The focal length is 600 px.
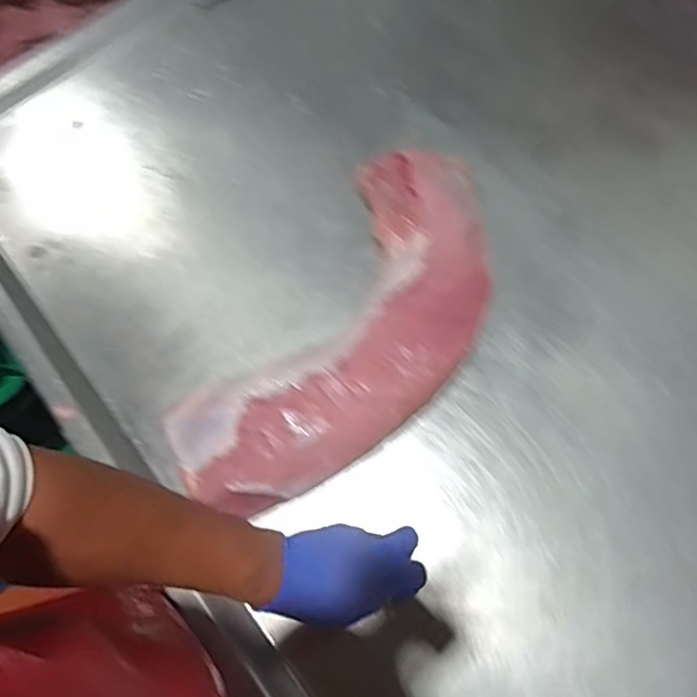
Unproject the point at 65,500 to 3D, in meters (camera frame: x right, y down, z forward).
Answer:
(-0.171, 0.092, 0.362)

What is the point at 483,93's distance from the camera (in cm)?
79.1

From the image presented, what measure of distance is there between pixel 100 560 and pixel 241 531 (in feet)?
0.37

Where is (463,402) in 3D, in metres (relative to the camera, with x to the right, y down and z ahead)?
(0.123, 0.058, 0.641)

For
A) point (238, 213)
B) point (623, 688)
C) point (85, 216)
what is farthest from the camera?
point (85, 216)

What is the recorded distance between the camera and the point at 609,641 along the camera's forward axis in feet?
1.83

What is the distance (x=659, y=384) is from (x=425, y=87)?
0.47m

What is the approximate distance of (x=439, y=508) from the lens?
1.984 feet

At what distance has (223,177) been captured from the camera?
76.8 centimetres

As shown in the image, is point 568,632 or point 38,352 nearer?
point 568,632

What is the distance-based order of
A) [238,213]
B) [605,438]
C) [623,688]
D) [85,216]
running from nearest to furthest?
[623,688], [605,438], [238,213], [85,216]

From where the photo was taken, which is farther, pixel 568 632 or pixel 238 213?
pixel 238 213

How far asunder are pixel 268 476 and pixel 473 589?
0.22 m

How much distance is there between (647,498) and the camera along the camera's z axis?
0.60m

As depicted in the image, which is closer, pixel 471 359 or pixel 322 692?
pixel 322 692

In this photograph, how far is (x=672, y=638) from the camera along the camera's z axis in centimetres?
56.0

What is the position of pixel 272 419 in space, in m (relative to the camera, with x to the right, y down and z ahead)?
(-0.072, 0.068, 0.572)

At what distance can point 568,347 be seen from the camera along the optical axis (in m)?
0.66

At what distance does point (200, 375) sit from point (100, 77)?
0.45 meters

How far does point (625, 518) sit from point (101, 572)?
1.582 ft

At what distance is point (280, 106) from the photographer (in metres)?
0.79

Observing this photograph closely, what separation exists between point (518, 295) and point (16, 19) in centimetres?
144.7

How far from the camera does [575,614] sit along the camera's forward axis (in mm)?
567
